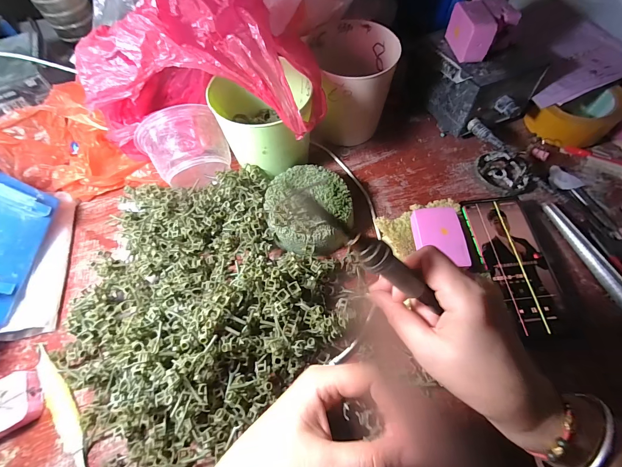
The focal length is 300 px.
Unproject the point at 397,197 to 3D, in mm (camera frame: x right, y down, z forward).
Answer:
(116, -48, 392)

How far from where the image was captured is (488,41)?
1.152ft

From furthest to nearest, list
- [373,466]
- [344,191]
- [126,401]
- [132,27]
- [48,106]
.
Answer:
[48,106] → [344,191] → [126,401] → [132,27] → [373,466]

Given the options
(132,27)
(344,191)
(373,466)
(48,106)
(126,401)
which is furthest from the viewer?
(48,106)

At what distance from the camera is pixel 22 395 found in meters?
0.290

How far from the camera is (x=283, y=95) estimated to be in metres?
0.281

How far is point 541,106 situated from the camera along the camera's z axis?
1.314ft

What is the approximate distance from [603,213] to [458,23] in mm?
303

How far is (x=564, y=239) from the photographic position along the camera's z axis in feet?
1.173

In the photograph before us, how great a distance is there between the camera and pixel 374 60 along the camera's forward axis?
0.402 m

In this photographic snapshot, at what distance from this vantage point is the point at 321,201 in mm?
342

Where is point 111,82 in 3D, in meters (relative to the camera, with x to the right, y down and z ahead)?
(-0.181, -0.137, 0.269)

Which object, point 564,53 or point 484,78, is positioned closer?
point 484,78

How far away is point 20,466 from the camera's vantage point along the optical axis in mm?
277

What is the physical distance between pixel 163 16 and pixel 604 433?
0.429 meters

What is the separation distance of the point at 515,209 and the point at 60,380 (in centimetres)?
52.0

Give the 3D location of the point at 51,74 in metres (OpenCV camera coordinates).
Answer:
(-0.378, -0.232, 0.430)

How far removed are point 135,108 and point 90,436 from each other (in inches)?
13.42

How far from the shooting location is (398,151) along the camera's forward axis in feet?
1.404

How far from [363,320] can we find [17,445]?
0.344 metres

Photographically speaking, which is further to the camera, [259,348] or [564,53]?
[564,53]

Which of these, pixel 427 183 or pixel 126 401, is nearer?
pixel 126 401

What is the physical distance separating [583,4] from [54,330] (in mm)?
857
